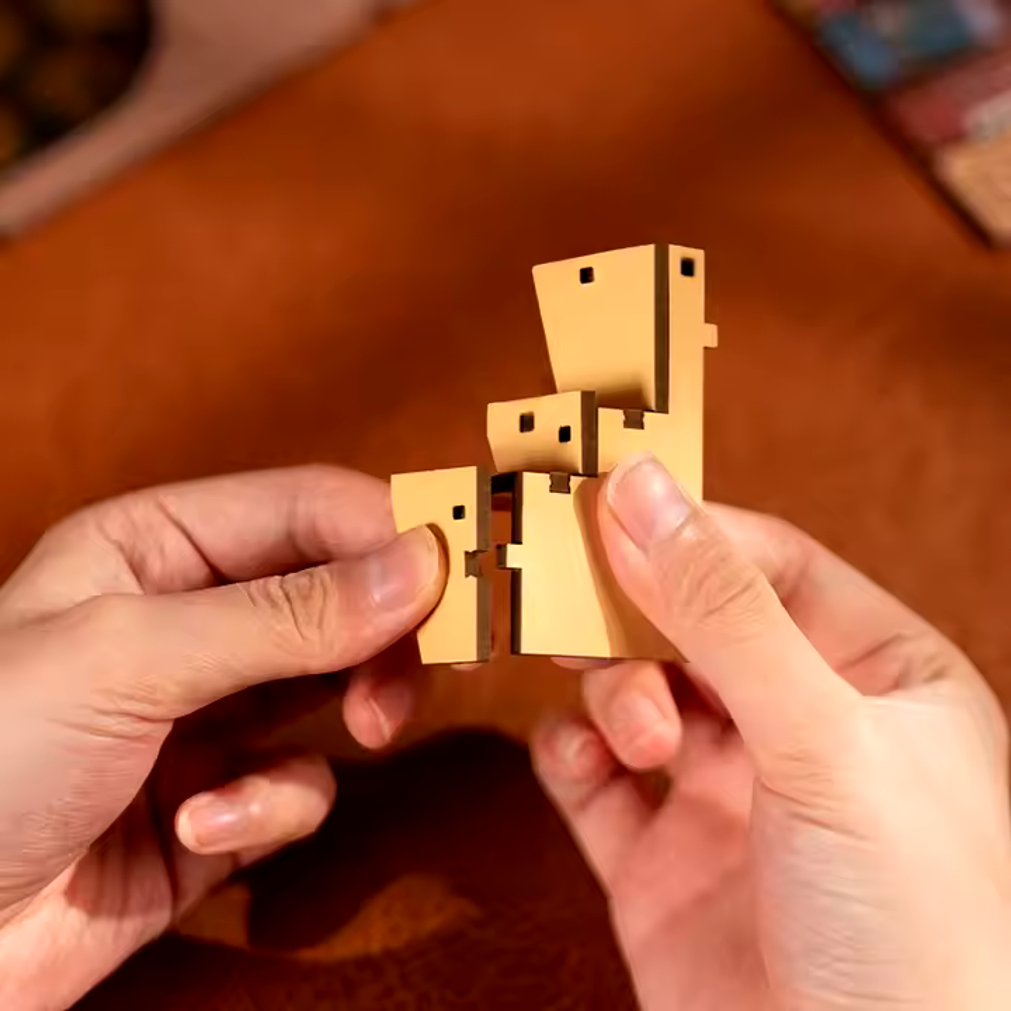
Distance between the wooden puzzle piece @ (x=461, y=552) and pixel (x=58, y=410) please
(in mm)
That's roughly 177 mm.
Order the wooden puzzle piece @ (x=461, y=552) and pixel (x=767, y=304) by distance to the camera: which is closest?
It looks like the wooden puzzle piece @ (x=461, y=552) is nearer.
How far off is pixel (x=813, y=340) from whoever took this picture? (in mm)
It's roughly 439 mm from the lens.
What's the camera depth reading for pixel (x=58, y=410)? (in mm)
It's about 440 mm away.
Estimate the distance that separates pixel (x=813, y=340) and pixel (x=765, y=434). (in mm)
~31 mm
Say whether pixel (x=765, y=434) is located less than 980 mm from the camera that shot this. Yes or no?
Yes.
